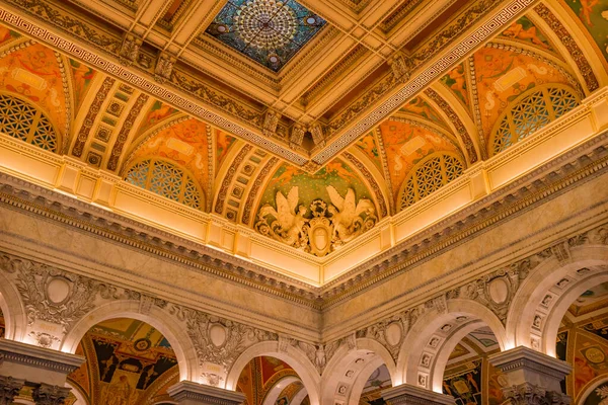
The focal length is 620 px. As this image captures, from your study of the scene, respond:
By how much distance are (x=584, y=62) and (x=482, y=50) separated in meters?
1.88

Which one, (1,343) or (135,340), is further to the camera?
(135,340)

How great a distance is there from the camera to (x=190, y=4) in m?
10.7

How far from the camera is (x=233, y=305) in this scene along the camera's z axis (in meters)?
13.2

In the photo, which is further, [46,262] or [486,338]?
[486,338]

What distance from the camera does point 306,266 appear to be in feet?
49.6

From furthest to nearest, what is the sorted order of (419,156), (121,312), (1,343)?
1. (419,156)
2. (121,312)
3. (1,343)

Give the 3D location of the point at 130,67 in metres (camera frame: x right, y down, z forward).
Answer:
(-3.09, -2.41, 11.05)

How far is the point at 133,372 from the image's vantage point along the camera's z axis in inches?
659

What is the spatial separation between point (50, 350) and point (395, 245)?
6875 millimetres

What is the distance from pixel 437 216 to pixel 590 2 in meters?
4.89

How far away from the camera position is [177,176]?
14.3 meters

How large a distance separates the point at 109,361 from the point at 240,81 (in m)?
8.71

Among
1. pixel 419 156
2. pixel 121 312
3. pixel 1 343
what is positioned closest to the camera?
pixel 1 343

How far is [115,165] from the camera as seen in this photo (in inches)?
516

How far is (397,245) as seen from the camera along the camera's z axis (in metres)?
12.9

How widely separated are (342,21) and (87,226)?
19.8ft

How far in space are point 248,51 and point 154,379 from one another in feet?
32.1

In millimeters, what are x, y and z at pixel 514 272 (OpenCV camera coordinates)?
(3646, 1221, 10773)

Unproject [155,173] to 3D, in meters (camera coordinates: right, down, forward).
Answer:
(-3.33, -0.65, 13.92)

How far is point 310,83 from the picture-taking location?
12195 mm

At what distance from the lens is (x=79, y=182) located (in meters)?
12.4

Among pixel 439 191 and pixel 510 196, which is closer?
pixel 510 196
